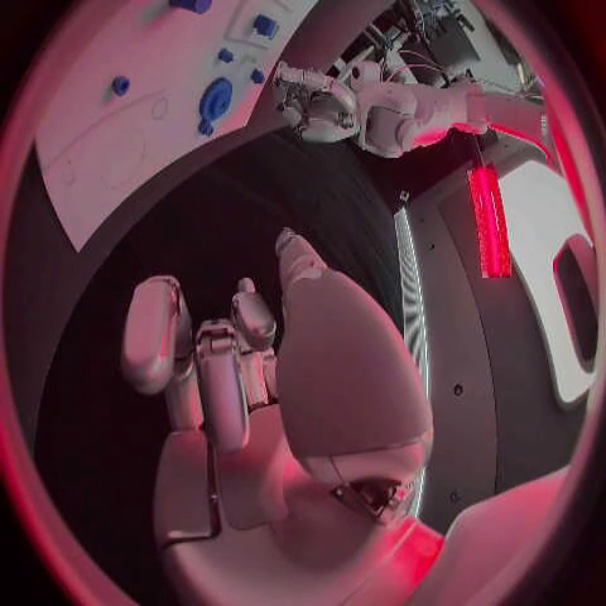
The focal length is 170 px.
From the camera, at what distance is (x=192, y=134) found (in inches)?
7.46

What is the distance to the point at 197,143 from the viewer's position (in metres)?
0.215

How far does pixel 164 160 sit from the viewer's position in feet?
0.568
